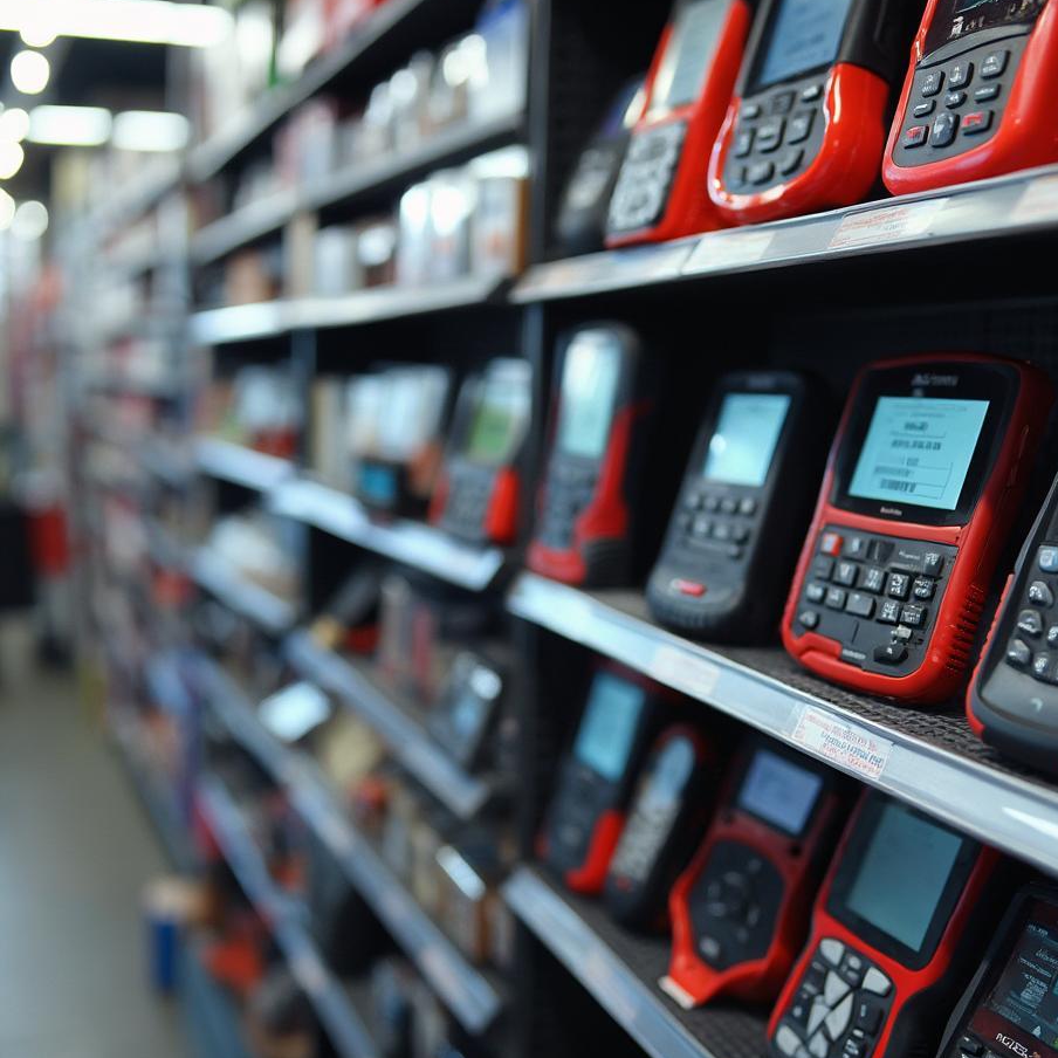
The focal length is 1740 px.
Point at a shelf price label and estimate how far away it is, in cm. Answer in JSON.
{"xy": [840, 742], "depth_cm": 90.3}
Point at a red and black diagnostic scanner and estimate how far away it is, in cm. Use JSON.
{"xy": [914, 520], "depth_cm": 95.6}
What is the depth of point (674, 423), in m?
1.29
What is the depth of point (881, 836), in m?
1.02
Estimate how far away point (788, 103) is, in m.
1.00
